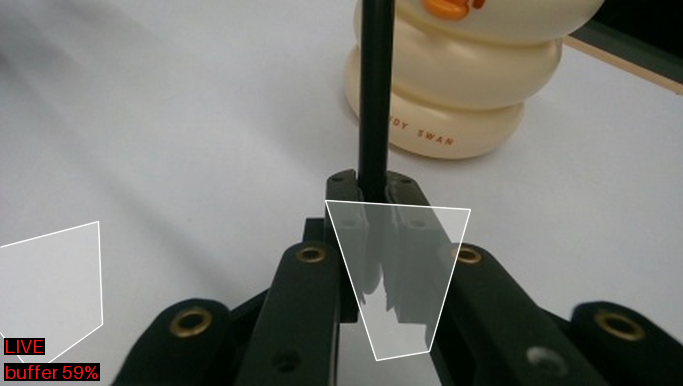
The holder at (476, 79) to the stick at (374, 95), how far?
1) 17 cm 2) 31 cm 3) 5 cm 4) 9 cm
4
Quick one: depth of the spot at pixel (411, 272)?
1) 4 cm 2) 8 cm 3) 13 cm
2
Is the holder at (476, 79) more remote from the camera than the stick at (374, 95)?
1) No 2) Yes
2
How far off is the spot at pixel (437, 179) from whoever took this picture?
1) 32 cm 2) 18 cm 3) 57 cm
2
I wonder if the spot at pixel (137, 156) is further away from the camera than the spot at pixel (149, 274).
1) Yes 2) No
1
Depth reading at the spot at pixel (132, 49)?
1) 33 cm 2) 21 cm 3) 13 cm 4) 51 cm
2
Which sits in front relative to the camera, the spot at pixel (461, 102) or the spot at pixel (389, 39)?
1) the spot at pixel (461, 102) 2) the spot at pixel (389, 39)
2
